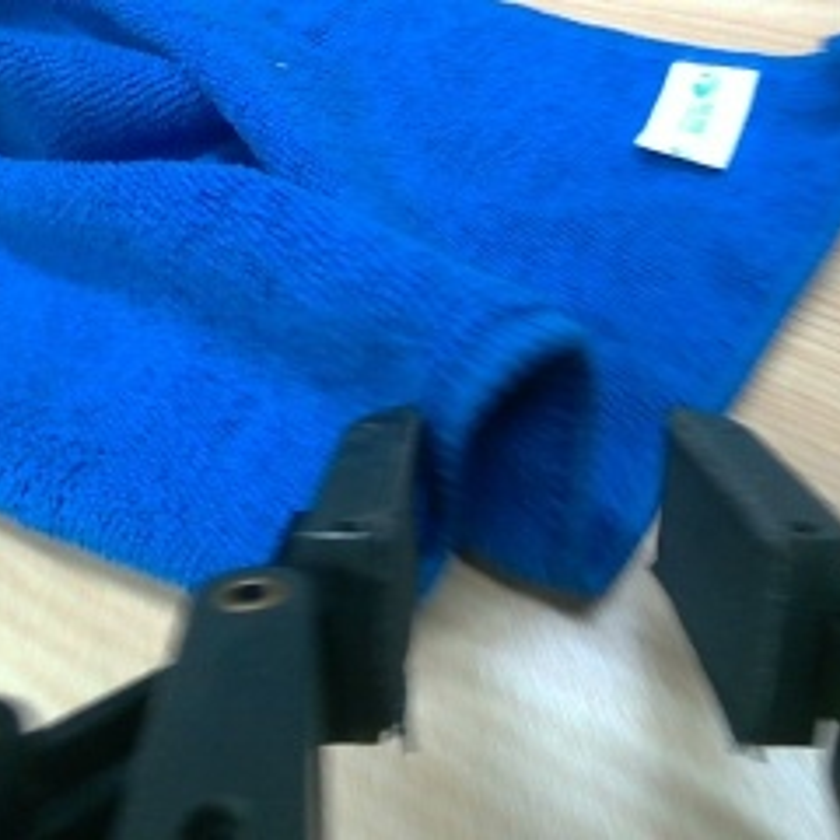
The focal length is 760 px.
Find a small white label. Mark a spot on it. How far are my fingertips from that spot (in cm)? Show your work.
Where the fingertips would meet: at (534, 463), depth: about 11.2 cm
Small white label: at (698, 113), depth: about 17.9 cm
Ahead = object depth - fingertip depth = 17.9 - 11.2 = 6.7 cm
Right of the fingertips: about 4.4 cm
Down from the fingertips: about -7.9 cm
Straight-line distance = sqrt(ahead^2 + right^2 + down^2) = sqrt(6.7^2 + 4.4^2 + (-7.9)^2) = 11.3 cm
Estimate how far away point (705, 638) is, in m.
0.08
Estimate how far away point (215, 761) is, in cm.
5.0
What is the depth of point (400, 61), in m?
0.20
